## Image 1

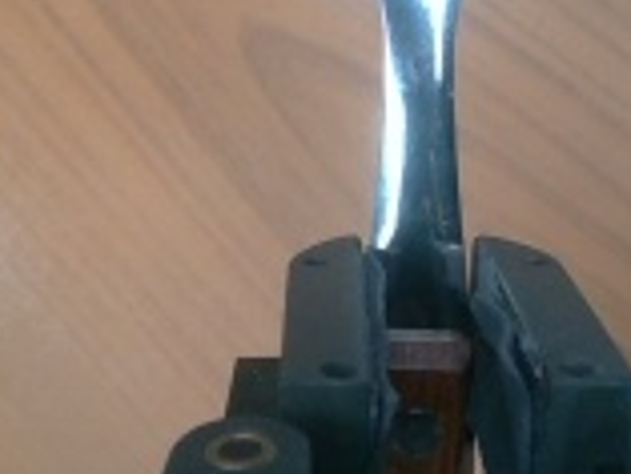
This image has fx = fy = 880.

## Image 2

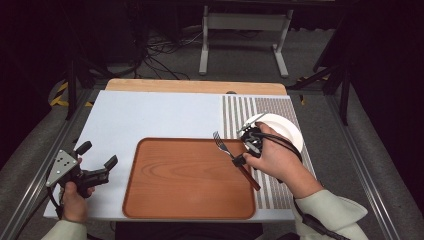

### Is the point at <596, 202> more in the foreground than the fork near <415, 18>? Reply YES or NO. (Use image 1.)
NO.

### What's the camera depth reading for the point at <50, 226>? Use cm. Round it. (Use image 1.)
22 centimetres.

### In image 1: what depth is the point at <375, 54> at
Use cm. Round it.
20 centimetres.

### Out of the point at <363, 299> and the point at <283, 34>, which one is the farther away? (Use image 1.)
The point at <283, 34>.

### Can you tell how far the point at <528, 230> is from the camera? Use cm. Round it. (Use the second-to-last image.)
19 centimetres.

